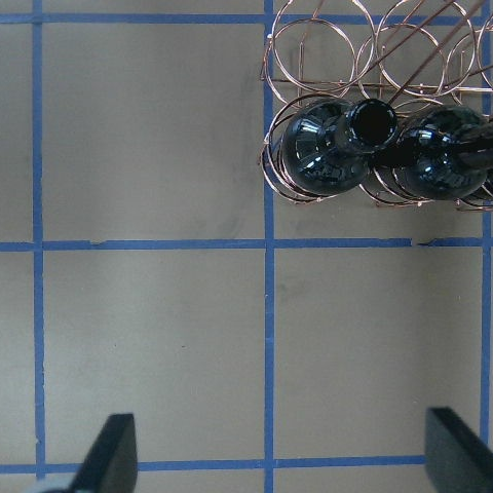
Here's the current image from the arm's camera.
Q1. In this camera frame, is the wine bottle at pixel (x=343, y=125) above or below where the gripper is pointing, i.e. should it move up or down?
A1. up

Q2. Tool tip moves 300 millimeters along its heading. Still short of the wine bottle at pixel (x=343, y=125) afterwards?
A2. no

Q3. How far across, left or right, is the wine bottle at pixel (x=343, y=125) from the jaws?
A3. right: 44 millimeters

